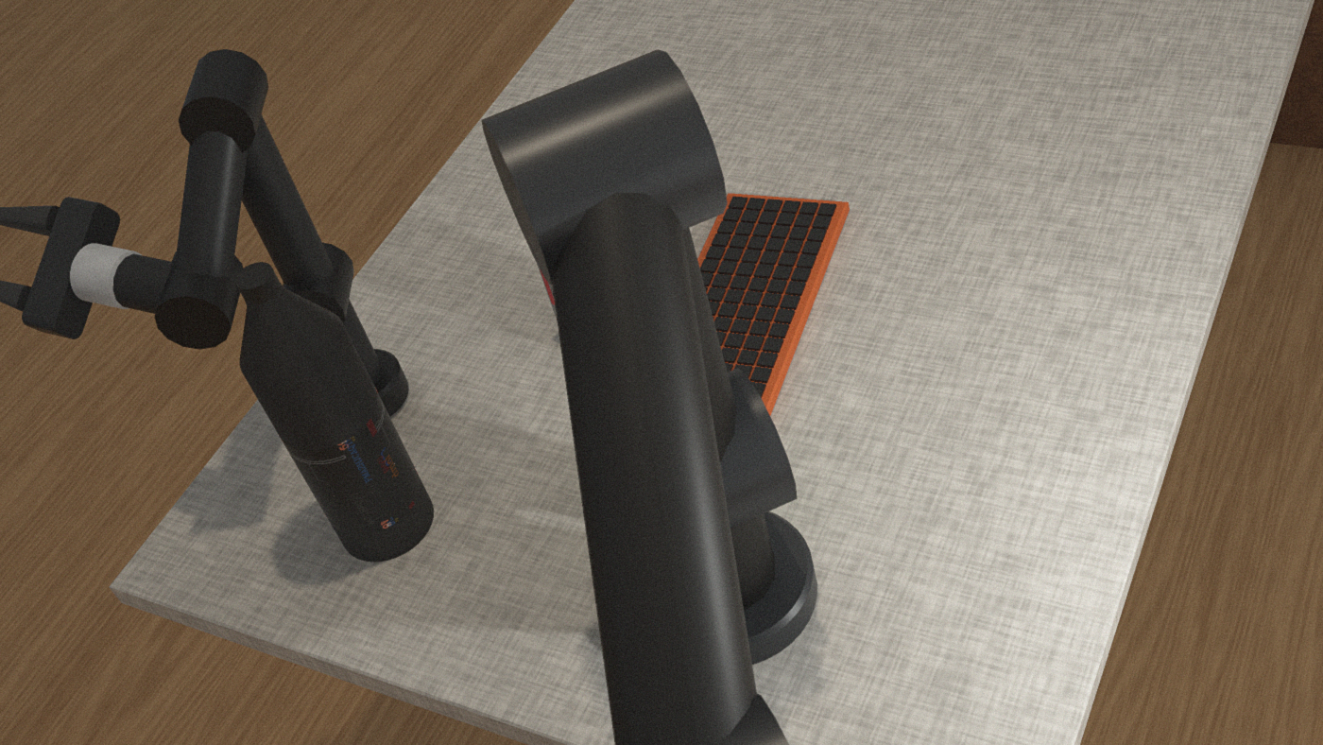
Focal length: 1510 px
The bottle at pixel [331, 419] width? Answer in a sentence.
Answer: The physical width of the bottle at pixel [331, 419] comes out to 0.09 m.
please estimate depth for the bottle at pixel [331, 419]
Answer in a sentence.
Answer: The estimated depth of the bottle at pixel [331, 419] from the camera is 1.21 m.
